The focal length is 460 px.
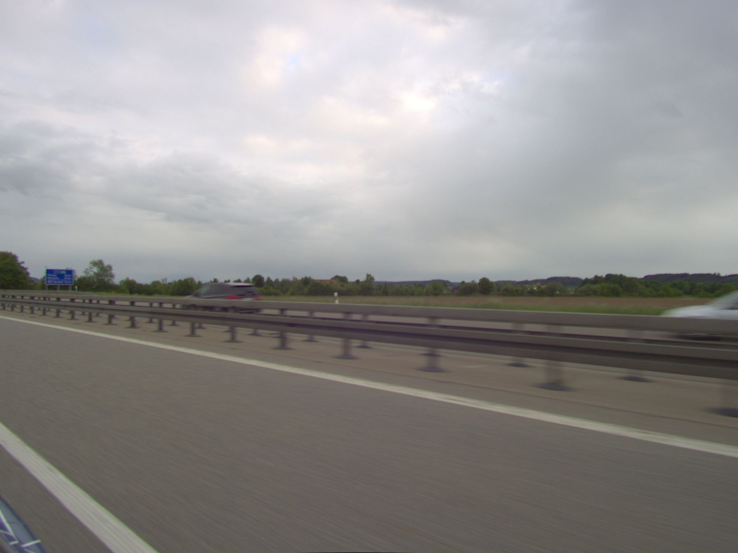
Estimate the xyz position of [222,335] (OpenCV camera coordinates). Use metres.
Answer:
(-4.44, 1.74, 13.84)

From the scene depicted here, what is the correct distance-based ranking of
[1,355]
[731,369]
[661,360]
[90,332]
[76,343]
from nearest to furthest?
[731,369] → [661,360] → [1,355] → [76,343] → [90,332]

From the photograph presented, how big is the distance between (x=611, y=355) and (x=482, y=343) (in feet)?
5.66

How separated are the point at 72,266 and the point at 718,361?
90.1 m

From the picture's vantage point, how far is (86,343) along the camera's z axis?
1116 cm

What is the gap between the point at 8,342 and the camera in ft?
37.8

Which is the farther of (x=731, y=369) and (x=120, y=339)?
(x=120, y=339)

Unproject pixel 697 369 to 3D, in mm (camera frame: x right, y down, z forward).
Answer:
(3625, 1001, 5169)

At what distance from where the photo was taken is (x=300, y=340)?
41.6 ft

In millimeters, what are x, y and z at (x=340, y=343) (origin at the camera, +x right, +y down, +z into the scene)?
(-797, 1775, 12574)

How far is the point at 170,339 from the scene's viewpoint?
11.7 metres

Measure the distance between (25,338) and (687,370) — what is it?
1466cm

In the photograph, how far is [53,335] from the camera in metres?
12.9

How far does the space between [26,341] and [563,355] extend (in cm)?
1249

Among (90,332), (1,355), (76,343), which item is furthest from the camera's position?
(90,332)

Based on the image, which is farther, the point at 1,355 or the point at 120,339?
the point at 120,339

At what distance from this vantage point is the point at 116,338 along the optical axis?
12108 millimetres

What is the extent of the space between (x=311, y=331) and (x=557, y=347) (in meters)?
4.79

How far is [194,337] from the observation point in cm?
1234

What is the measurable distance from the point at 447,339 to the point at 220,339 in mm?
6987

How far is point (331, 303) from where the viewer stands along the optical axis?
922 centimetres

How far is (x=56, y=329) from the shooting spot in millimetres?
14744

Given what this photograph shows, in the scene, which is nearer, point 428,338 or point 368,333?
point 428,338
